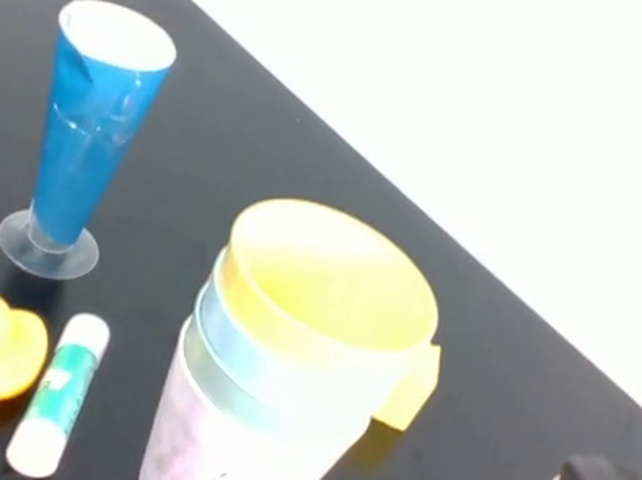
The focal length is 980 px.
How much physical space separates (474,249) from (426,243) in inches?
2.17

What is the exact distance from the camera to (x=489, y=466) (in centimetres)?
46.8

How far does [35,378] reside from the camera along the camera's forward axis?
397mm

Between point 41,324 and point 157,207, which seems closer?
point 41,324

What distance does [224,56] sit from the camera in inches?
27.57

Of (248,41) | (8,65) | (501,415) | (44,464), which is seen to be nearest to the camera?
(44,464)

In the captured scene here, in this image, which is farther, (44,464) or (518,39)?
(518,39)

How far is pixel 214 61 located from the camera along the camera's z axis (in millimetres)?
686

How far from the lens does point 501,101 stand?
0.624 meters

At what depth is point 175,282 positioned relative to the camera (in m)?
0.488

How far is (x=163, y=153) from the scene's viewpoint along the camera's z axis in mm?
575

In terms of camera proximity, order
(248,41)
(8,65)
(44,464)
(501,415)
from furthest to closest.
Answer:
1. (248,41)
2. (8,65)
3. (501,415)
4. (44,464)

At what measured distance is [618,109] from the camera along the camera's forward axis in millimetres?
579

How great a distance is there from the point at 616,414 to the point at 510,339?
67 millimetres

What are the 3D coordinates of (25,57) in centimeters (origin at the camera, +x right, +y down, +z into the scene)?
(-18.2, -11.3, 59.8)

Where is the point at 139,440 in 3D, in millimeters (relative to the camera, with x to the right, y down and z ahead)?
(-74, 82, 396)

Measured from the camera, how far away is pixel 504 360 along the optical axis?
0.544 metres

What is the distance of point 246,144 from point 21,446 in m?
0.301

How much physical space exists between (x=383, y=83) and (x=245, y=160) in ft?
0.410

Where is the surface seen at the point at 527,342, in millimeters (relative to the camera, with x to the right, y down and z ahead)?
(116, 58, 570)

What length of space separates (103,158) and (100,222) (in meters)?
0.088

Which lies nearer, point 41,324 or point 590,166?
point 41,324

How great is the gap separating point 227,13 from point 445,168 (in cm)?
22.1
